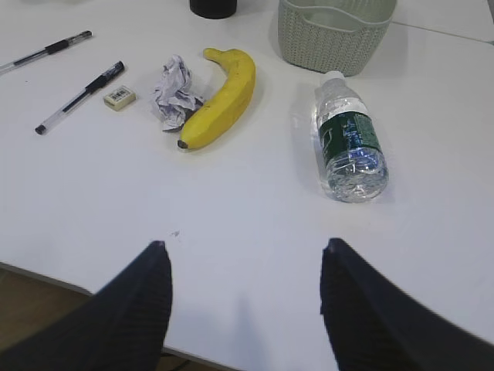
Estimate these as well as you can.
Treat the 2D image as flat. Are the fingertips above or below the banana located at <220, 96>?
Below.

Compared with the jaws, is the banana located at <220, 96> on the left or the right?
Left.

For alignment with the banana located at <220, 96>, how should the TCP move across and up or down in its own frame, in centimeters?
2.3 centimeters left / 3.1 centimeters down.

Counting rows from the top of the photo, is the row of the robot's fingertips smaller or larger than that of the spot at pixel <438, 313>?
Smaller.

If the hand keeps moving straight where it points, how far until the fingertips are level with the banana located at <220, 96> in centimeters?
Around 34.2 centimeters.

